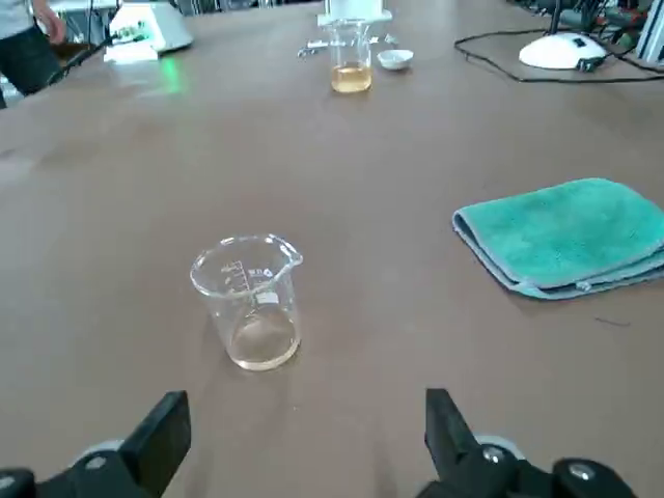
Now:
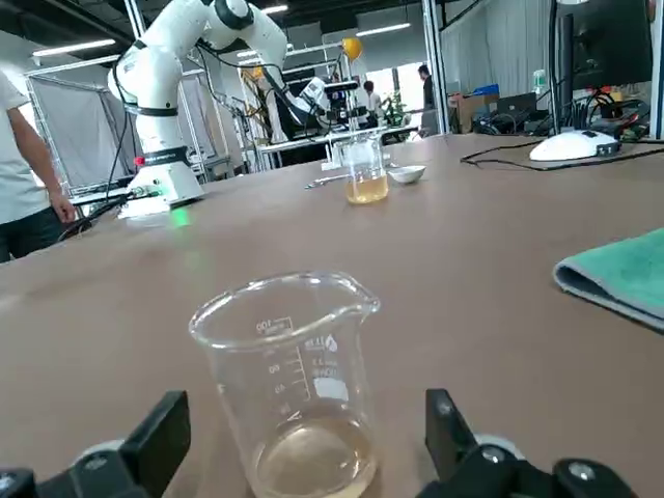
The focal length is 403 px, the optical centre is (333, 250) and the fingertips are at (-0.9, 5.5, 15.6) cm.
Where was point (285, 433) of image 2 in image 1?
[246, 322]
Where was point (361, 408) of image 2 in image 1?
[296, 309]
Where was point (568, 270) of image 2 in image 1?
[460, 218]
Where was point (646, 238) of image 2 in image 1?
[520, 197]
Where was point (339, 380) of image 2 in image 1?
[275, 293]
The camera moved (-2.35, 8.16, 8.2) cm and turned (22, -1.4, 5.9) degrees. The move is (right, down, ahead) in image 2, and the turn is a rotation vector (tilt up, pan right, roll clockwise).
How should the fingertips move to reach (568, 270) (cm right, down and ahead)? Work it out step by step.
Same point in image 1: (460, 218)
Lens distortion: small
With the camera's turn undone = (460, 218) rotated by (-22, 1.4, -5.9) degrees = (480, 362)
Disparity in y = 362 − 270 = 92 px
Pixels from centre = 362 − 250 = 112 px
Depth = (focal length × move down − pixels from centre × move ahead) / disparity = (403 × 8.16 − 112 × 8.2) / 92 = (3288.48 − 918.4) / 92 = 2370.08 / 92 = 25.8 cm
Right of the camera ≈ 15.2 cm
Down from the camera ≈ 1.3 cm
Offset = (right, down, depth) − fingertips = (15.2, 1.3, 25.8) − (-0.9, 5.5, 15.6) = (16.1, -4.2, 10.2) cm
Between the fingers? no
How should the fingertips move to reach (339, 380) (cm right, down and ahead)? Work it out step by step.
Same point in image 1: (275, 293)
Lens distortion: small
With the camera's turn undone = (275, 293) rotated by (-22, 1.4, -5.9) degrees = (292, 471)
Disparity in y = 471 − 380 = 91 px
Pixels from centre = 471 − 250 = 221 px
Depth = (focal length × move down − pixels from centre × move ahead) / disparity = (403 × 8.16 − 221 × 8.2) / 91 = (3288.48 − 1812.2) / 91 = 1476.28 / 91 = 16.2 cm
Right of the camera = (x − centre x) × depth / focal length = (339 − 333) × 16.2 / 403 = 0.2 cm
Down from the camera = (y − centre y) × depth / focal length = (380 − 250) × 16.2 / 403 = 5.2 cm
Offset = (right, down, depth) − fingertips = (0.2, 5.2, 16.2) − (-0.9, 5.5, 15.6) = (1.1, -0.3, 0.6) cm
Between the fingers? maybe
